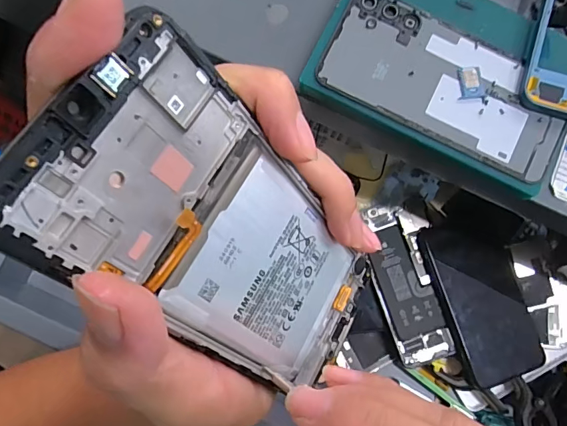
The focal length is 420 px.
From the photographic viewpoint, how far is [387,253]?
15.86 inches

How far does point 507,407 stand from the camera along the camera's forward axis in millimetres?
383

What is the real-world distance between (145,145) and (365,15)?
0.206m

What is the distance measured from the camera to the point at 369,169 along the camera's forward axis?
1.364 feet

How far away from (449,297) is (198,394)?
310mm

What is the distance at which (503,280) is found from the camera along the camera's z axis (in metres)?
0.396

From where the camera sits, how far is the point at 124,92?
0.374 feet

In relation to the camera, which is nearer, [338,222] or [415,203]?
[338,222]

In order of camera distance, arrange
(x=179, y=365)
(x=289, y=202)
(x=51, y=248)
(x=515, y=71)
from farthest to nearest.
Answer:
1. (x=515, y=71)
2. (x=289, y=202)
3. (x=179, y=365)
4. (x=51, y=248)

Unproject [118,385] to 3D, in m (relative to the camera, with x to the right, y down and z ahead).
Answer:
(-0.043, 0.045, 0.112)

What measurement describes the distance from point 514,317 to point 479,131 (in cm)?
22.0

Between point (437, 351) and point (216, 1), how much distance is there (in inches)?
13.62

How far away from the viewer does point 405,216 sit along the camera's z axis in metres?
0.408

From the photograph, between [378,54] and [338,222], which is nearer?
[338,222]

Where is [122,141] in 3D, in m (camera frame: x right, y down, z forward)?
(-0.043, -0.019, 0.117)

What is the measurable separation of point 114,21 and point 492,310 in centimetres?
39.3

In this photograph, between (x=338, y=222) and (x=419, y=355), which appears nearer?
(x=338, y=222)

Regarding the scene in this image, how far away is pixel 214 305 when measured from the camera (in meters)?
0.142

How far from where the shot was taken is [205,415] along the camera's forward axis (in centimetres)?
14.2

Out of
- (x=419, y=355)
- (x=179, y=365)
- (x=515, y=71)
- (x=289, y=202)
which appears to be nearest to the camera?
(x=179, y=365)

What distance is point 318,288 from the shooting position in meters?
0.180

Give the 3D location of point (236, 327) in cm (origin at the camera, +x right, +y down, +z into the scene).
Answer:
(-1.6, 4.1, 15.1)

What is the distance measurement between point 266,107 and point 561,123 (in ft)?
0.717
